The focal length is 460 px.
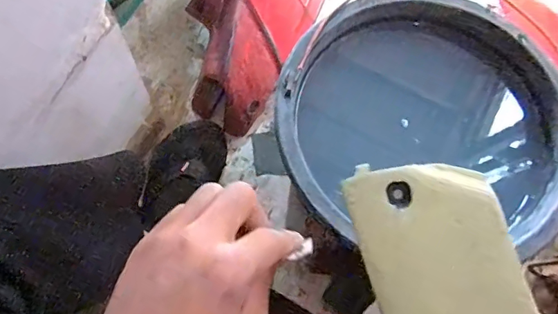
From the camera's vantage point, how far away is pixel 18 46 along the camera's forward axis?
31.1 centimetres

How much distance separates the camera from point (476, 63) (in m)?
0.559

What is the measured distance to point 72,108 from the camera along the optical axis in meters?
0.424

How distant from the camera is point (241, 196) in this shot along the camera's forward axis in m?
0.250

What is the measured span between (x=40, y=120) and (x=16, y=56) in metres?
0.079

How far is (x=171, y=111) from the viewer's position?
0.719 meters

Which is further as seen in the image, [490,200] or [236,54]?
[236,54]

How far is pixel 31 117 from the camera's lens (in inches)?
14.35

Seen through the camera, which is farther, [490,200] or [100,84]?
[100,84]

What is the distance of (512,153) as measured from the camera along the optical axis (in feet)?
1.831

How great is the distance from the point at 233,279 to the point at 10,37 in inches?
9.33

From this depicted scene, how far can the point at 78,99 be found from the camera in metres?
0.425

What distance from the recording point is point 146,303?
21.3 centimetres

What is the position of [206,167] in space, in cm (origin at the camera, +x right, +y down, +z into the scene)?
(-11.8, 1.6, 70.8)

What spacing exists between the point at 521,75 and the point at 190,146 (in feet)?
1.452

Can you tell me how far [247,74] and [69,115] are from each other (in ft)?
0.975

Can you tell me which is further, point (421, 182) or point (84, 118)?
point (84, 118)

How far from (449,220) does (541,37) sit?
410 millimetres

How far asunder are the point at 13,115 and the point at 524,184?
0.523 meters

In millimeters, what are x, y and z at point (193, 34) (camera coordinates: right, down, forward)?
(-151, -213, 767)

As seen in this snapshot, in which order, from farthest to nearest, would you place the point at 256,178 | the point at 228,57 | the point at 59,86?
1. the point at 256,178
2. the point at 228,57
3. the point at 59,86

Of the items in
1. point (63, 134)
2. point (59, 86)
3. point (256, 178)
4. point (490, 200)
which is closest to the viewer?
point (490, 200)

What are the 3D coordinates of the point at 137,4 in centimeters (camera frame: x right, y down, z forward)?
(-25.0, -26.6, 75.5)
